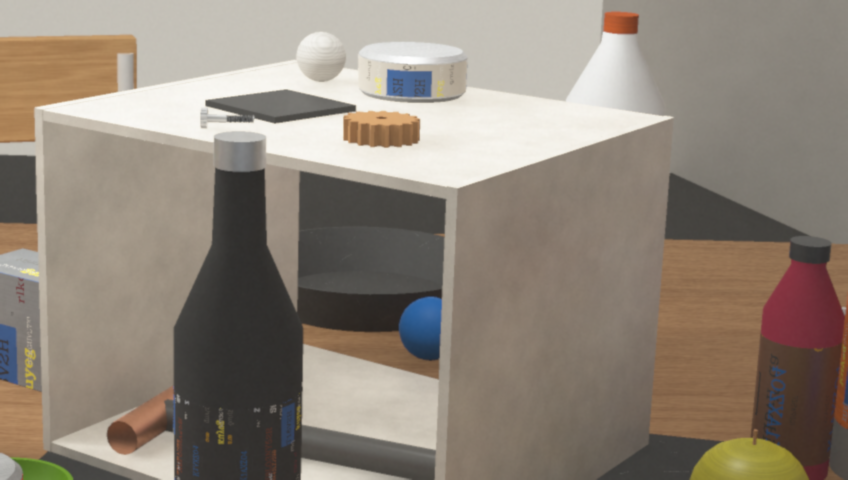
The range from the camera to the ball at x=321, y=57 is 1.3 m.
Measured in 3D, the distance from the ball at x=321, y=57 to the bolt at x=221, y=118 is 0.2 m.
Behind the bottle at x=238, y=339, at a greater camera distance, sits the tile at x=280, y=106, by 0.3 m.
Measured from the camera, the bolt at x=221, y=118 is 1.1 m away.
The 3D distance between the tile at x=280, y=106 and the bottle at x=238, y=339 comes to 0.3 m.
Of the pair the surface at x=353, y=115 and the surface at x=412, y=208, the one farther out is the surface at x=412, y=208.
